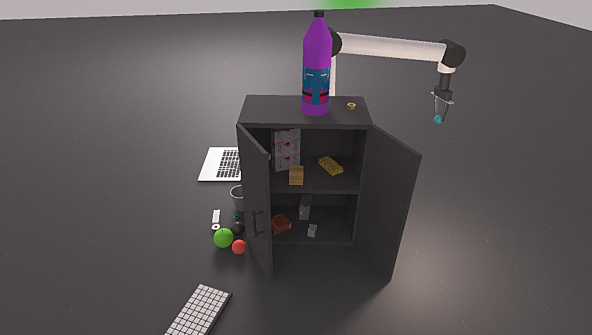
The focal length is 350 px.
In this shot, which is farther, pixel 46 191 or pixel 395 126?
pixel 395 126

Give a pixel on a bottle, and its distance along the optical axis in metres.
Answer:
(316, 66), 1.058 metres

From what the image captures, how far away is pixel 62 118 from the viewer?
7.535 ft

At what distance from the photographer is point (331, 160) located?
1371 millimetres

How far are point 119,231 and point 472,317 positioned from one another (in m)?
1.354

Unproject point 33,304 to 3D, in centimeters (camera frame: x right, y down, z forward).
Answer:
(-87.2, 45.5, 117.2)

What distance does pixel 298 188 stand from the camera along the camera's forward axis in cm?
125.6

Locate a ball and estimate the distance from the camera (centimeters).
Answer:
(239, 246), 133.0 centimeters

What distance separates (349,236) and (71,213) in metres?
1.204

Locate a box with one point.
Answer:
(280,223)

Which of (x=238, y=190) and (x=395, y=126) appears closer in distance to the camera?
(x=238, y=190)

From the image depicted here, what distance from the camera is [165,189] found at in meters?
1.690

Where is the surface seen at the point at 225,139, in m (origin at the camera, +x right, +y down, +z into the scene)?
(-0.415, -0.167, 2.093)

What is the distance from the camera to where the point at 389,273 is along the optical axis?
1.233 metres

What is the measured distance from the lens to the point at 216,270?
51.03 inches

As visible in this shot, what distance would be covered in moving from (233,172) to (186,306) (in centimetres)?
76.7

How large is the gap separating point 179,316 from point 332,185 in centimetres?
66.6

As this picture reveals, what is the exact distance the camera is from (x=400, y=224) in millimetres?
1105

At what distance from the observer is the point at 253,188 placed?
1.122 meters

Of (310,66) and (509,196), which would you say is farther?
(509,196)
